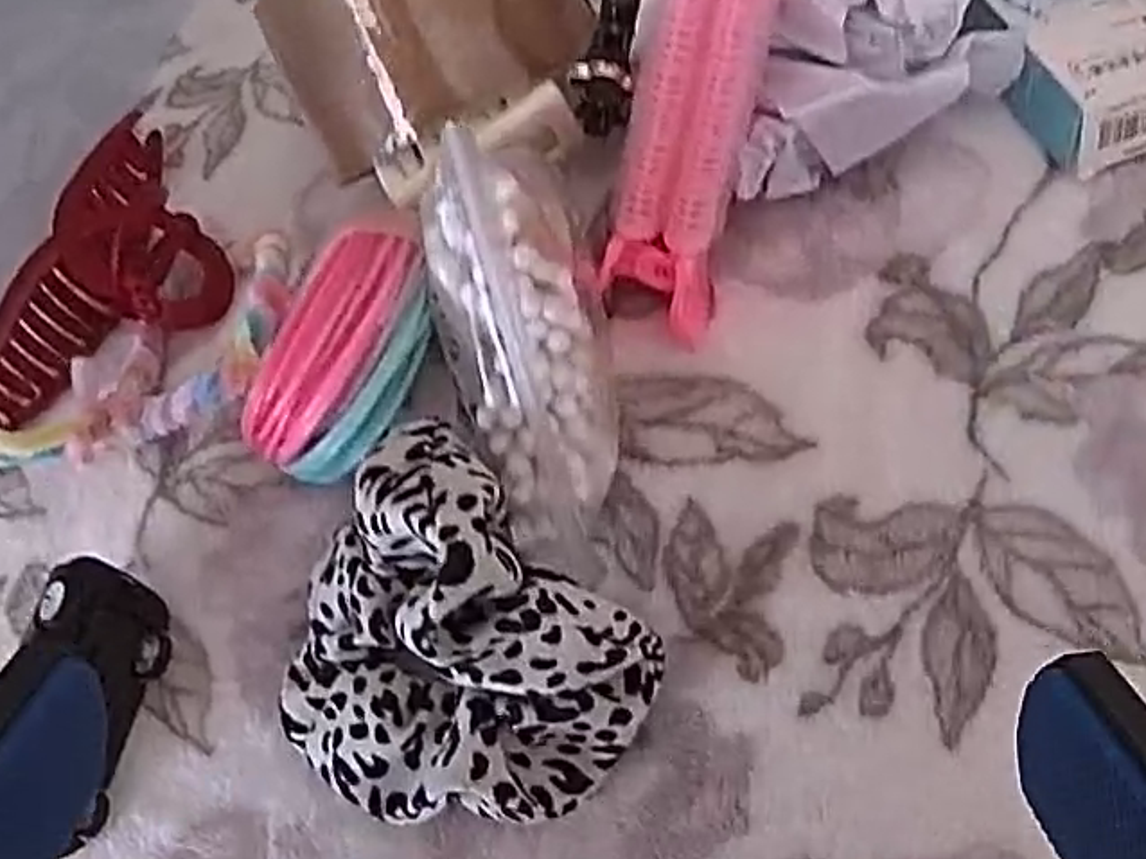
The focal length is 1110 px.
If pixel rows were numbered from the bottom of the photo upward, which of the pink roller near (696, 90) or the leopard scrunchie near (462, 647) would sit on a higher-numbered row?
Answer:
the pink roller
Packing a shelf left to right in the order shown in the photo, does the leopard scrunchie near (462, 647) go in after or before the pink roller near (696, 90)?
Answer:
before
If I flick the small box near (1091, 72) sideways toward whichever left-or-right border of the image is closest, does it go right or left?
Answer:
right
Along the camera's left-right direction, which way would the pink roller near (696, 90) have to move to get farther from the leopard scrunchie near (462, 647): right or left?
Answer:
right
